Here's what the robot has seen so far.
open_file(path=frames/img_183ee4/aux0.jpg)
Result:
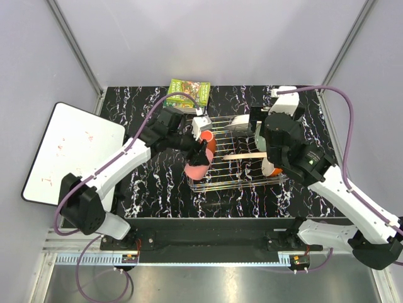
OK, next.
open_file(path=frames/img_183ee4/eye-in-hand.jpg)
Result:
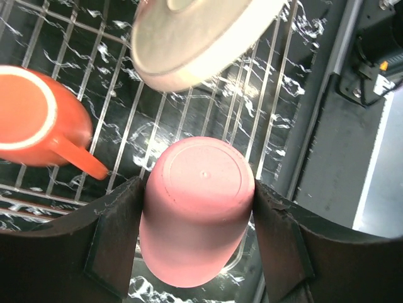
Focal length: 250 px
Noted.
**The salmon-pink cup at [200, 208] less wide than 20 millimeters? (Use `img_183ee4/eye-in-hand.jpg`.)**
no

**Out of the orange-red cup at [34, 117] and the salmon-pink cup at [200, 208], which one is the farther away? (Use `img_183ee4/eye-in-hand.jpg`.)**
orange-red cup

